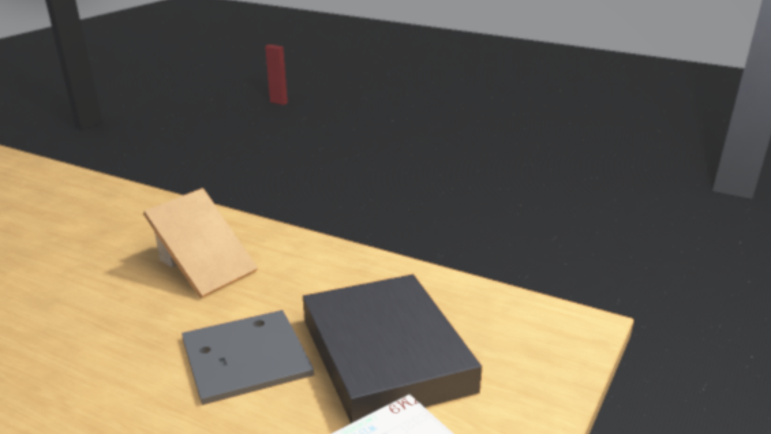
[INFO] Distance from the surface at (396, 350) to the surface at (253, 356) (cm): 17 cm
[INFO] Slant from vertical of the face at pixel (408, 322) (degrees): 90°
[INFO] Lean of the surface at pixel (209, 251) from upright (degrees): 51°
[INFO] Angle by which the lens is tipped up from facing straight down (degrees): 63°
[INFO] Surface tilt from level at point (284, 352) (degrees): 0°
